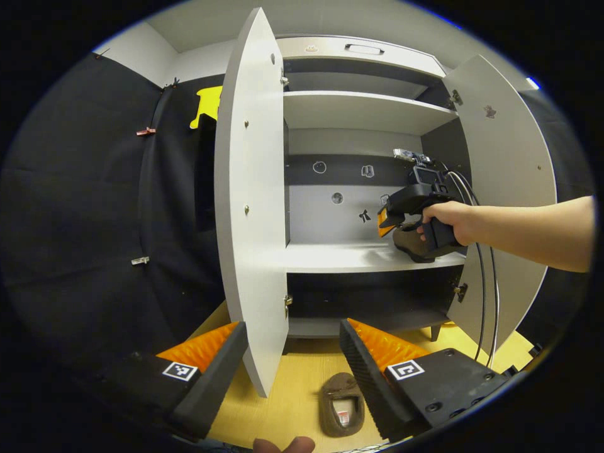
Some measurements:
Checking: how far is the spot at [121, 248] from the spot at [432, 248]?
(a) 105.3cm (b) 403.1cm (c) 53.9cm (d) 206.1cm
a

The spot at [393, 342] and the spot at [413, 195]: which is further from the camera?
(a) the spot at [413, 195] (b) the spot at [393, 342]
a

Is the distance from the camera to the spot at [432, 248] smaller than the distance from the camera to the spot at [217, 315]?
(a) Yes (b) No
a

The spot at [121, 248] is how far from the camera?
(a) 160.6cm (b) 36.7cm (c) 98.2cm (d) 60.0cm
d

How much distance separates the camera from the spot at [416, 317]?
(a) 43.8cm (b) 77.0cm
a

